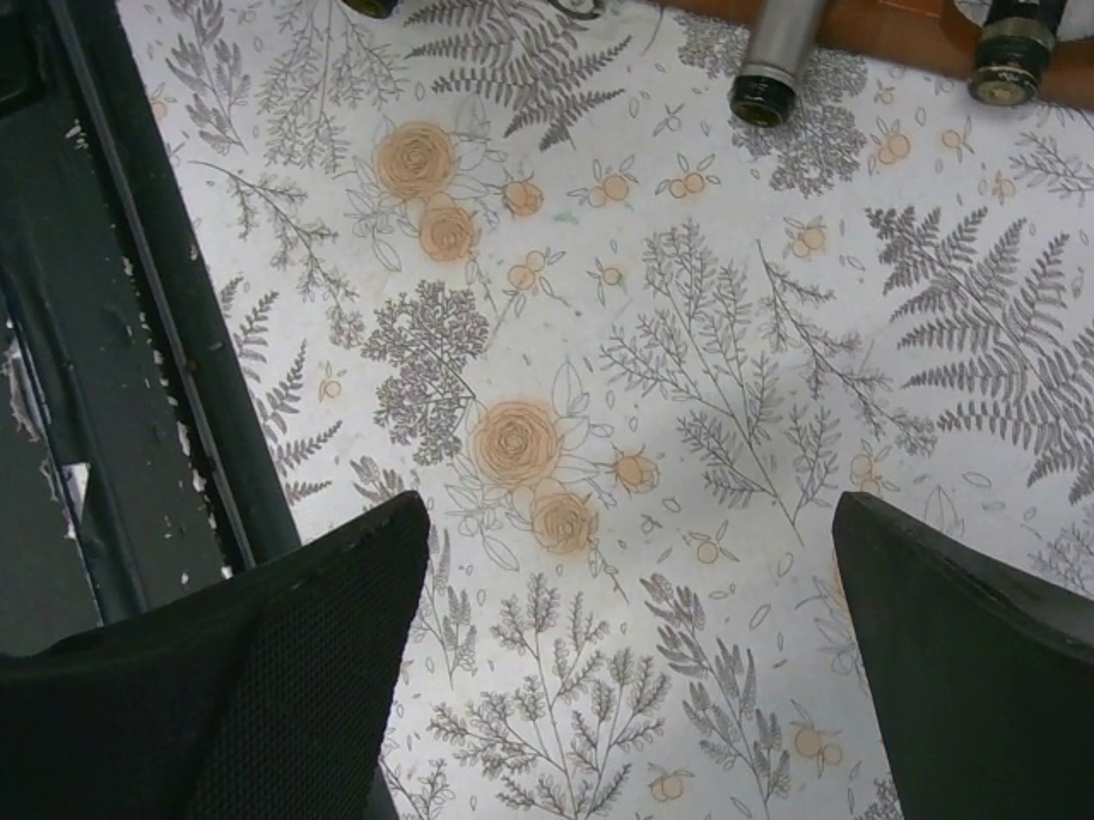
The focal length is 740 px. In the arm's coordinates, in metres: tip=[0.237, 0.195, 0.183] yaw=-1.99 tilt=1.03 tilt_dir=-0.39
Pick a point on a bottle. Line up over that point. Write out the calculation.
Bottle: at (1005, 41)
Spot straight below the gripper: (664, 524)
Offset right in the picture ≈ 0.145 m
Offset up in the picture ≈ 0.193 m
Picture right, in the arm's axes = (cos(yaw), sin(yaw)) = (cos(-1.99), sin(-1.99)) = (-0.407, -0.913)
Picture up, in the arm's axes = (-sin(yaw), cos(yaw)) = (0.913, -0.407)
Move = offset right × picture right + offset up × picture up = 0.145 × (-0.407, -0.913) + 0.193 × (0.913, -0.407) = (0.117, -0.211) m
Target = tip + move = (0.237, 0.195) + (0.117, -0.211) = (0.354, -0.016) m
Length of the move = √(0.117² + (-0.211)²) = 0.241 m
Lined up before the move (within 0.02 m)? 0.241 ≥ 0.02, so no
